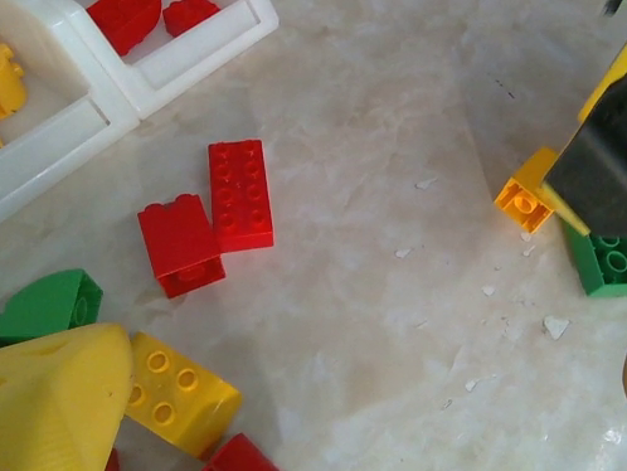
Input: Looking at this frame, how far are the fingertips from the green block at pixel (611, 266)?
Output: 23.7 centimetres.
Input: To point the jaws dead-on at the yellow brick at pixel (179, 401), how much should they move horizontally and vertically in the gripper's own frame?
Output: Left: 8.8 centimetres / down: 11.5 centimetres.
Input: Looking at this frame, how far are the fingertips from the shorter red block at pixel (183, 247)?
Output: 18.0 centimetres.
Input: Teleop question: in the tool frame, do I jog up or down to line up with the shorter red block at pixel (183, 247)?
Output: Down.
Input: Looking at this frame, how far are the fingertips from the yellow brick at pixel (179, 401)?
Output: 16.6 centimetres.
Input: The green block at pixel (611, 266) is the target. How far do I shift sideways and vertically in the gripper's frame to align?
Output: Right: 13.6 centimetres / down: 10.3 centimetres.
